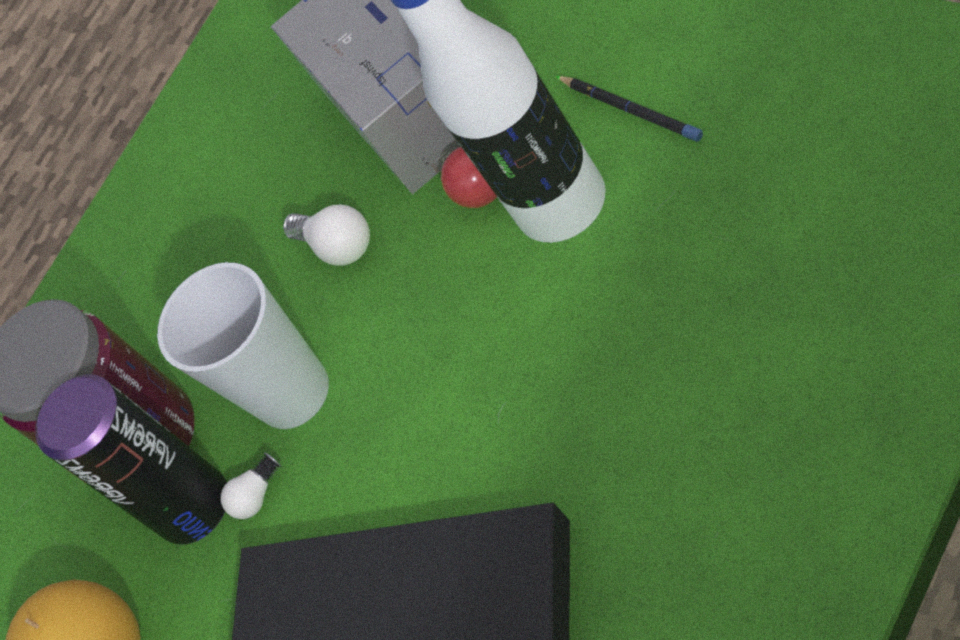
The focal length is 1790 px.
Question: How far does the camera sit from the box seen at (371, 80)? In cm, please. Number only.
Answer: 111.5

Question: What distance is there between the spot at pixel (224, 462) and the cup seen at (261, 365)? In cm, please. Number only.
Answer: 10.3

Question: Depth estimate for the spot at pixel (802, 593), please. In cm, please. Number only.
Answer: 92.1

